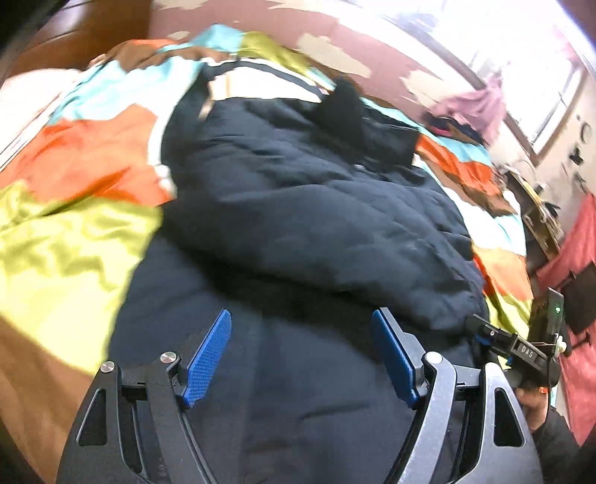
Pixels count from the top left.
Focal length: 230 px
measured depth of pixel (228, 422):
5in.
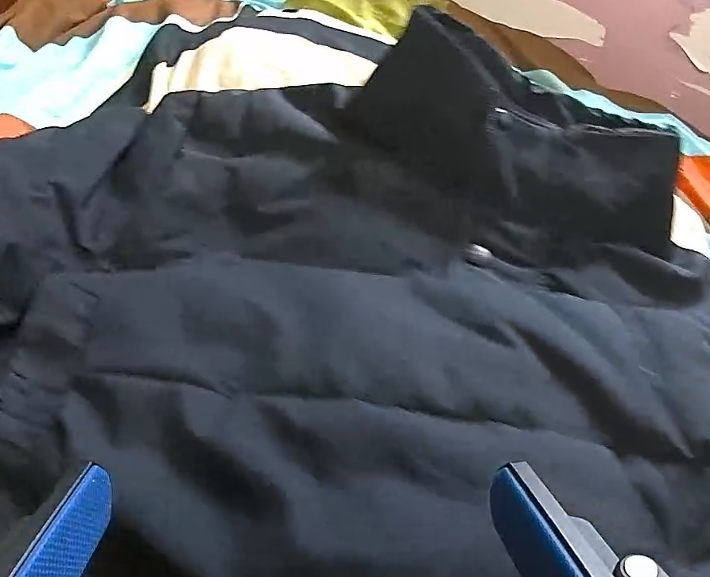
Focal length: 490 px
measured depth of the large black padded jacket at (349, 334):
7in.
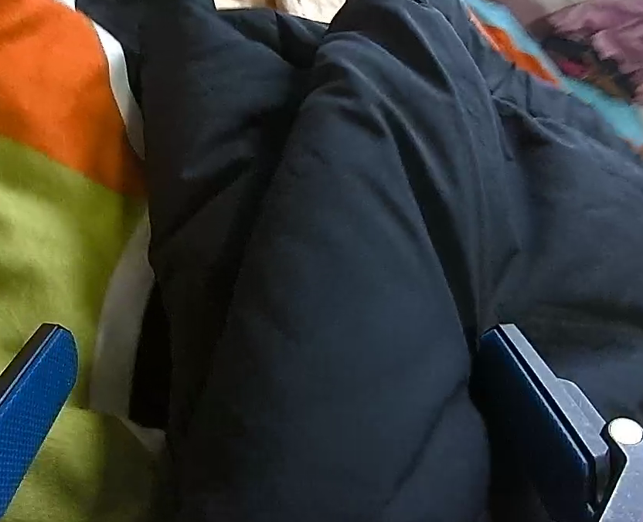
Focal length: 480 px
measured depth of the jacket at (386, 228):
4in.
